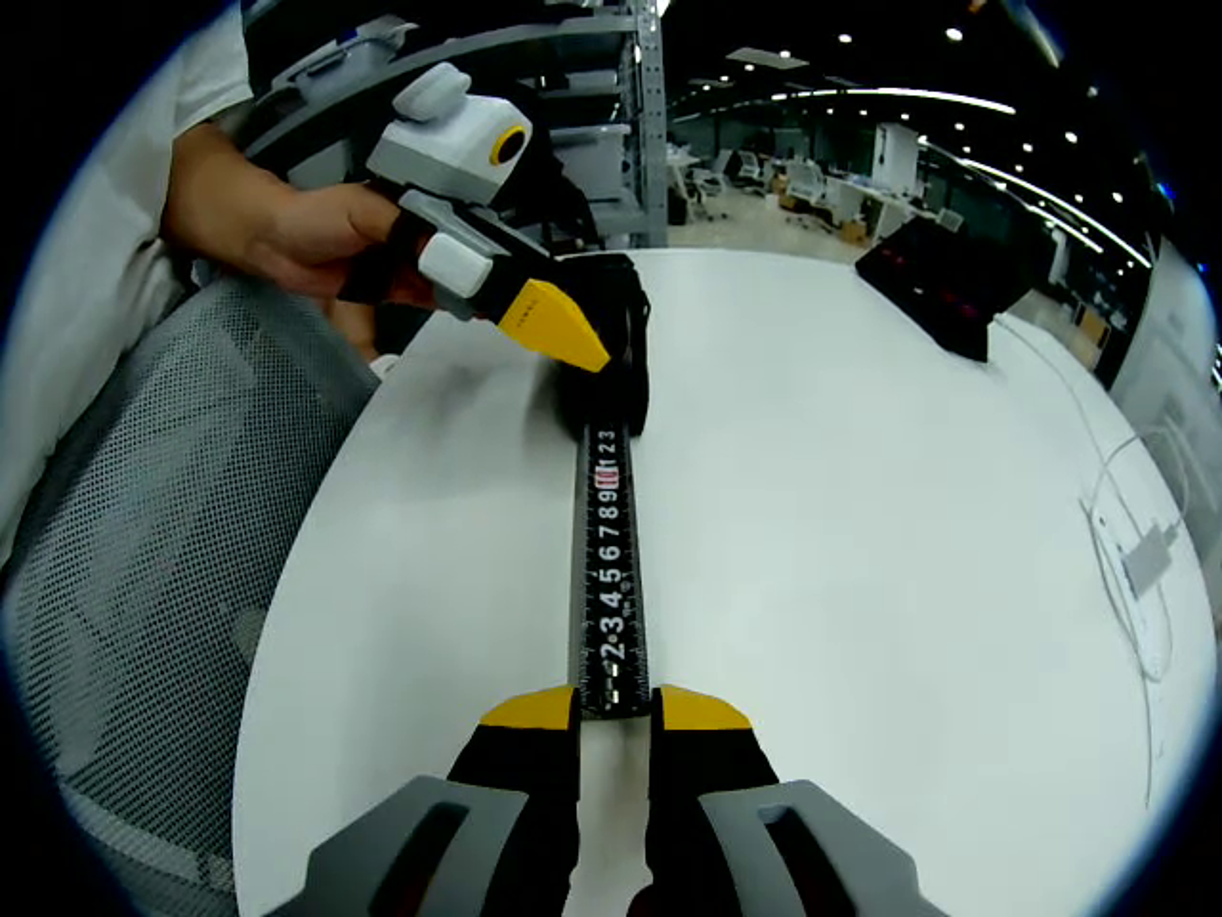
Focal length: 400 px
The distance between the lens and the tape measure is 12 cm.
